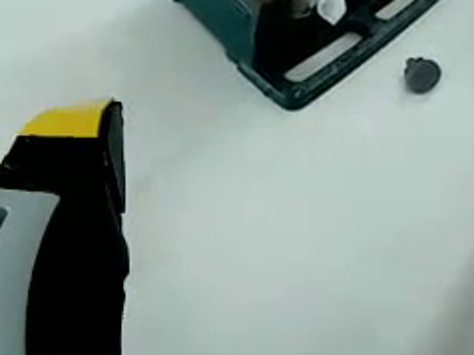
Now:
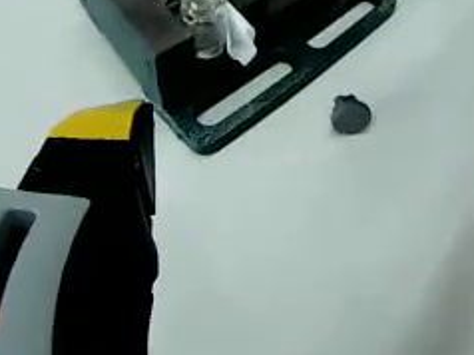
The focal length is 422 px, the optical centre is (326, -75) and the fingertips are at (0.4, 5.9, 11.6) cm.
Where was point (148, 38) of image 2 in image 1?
out of view
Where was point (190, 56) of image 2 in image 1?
[284, 14]
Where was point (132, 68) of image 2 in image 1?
[213, 29]
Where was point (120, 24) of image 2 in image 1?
out of view
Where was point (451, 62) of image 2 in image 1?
out of view
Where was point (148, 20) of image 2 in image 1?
out of view
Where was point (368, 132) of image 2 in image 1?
[436, 93]
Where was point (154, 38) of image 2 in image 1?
out of view
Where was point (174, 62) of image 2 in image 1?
[271, 17]
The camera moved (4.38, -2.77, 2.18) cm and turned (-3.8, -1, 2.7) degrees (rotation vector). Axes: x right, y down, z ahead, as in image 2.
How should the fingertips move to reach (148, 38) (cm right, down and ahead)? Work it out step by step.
Same point in image 1: out of view, so can't triangulate
Estimated depth ≈ 15.5 cm
Right of the camera ≈ -7.2 cm
Down from the camera ≈ 4.6 cm
From the fingertips = (right, down, depth) − fingertips = (-7.2, 4.6, 15.5) − (0.4, 5.9, 11.6) = (-7.6, -1.3, 3.9) cm
Between the fingers? no
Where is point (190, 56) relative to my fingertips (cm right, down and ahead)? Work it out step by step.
Same point in image 1: (284, 14)
Lens distortion: too large to triangulate
Estimated depth ≈ 16.4 cm
Right of the camera ≈ -5.7 cm
Down from the camera ≈ 5.5 cm
From the fingertips = (right, down, depth) − fingertips = (-5.7, 5.5, 16.4) − (0.4, 5.9, 11.6) = (-6.1, -0.4, 4.8) cm
Between the fingers? no
